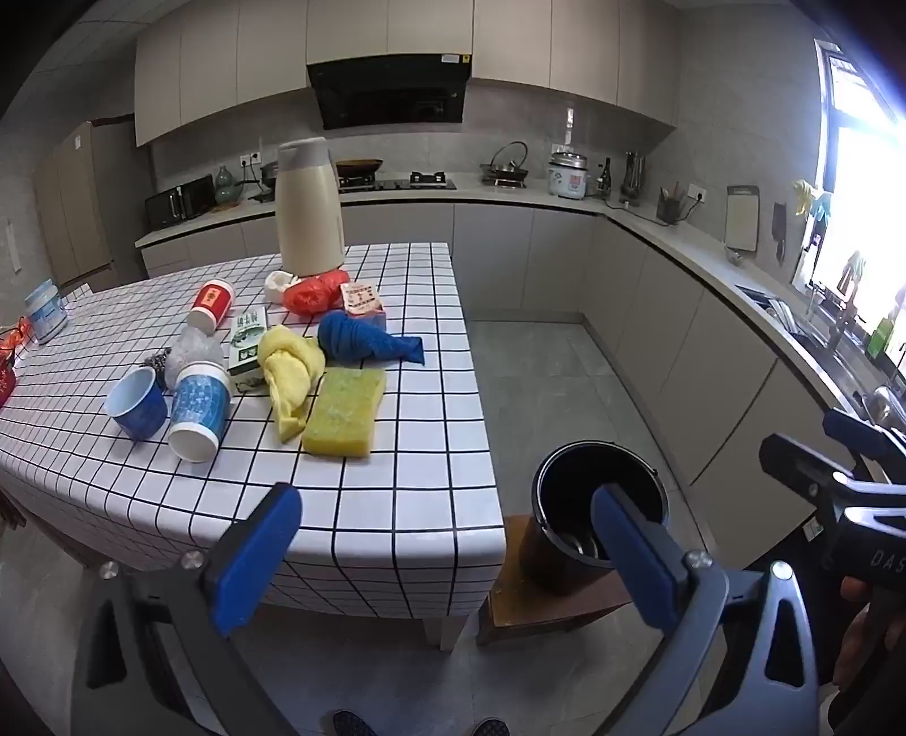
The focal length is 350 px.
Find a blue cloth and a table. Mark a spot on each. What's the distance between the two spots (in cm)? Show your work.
Blue cloth: pixel (363, 339), depth ≈ 36.6 cm
Table: pixel (397, 510), depth ≈ 25.0 cm
Difference across the image ≈ 15.4 cm
Depth difference = 36.6 − 25.0 = 11.6 cm
Straight-line distance = √(difference across the image² + depth difference²) = √(15.4² + 11.6²) = 19.3 cm
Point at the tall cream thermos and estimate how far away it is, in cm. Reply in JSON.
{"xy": [309, 209], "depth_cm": 51.6}
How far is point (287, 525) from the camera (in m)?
0.095
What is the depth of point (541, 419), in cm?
149.1
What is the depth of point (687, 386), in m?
1.130
